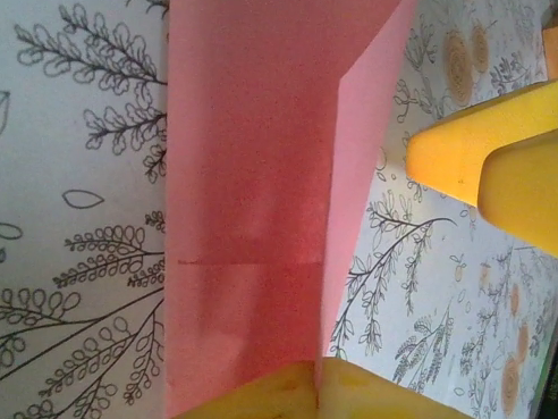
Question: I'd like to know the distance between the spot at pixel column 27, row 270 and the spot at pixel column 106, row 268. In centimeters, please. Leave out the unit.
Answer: 1.3

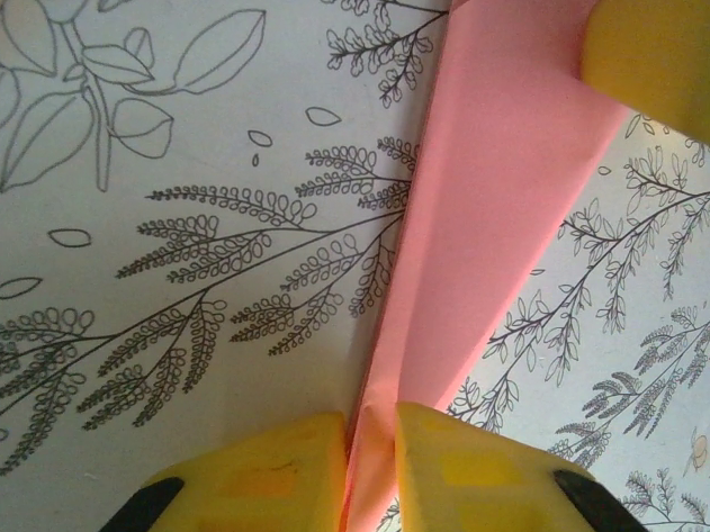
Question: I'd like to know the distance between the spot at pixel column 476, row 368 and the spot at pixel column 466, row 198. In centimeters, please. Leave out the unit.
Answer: 4.3

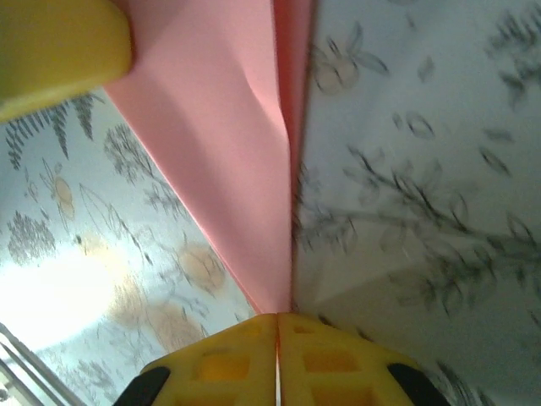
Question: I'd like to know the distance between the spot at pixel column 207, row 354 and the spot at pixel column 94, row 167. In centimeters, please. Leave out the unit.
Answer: 8.3

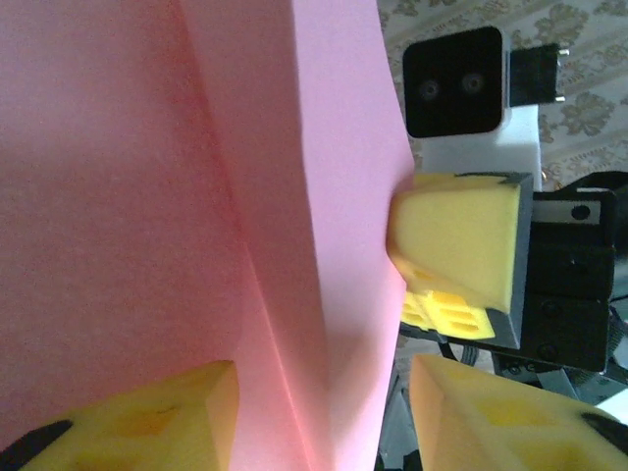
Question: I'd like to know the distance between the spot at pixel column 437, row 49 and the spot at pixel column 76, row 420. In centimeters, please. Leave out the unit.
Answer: 17.2

